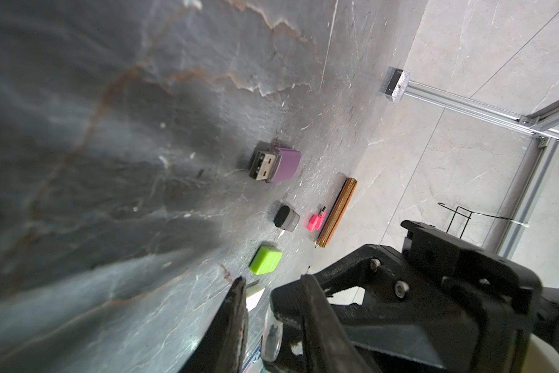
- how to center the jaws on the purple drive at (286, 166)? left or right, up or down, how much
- right: 0.6 cm; up: 3.4 cm
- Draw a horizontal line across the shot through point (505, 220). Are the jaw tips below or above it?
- below
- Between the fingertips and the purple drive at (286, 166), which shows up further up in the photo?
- the purple drive at (286, 166)
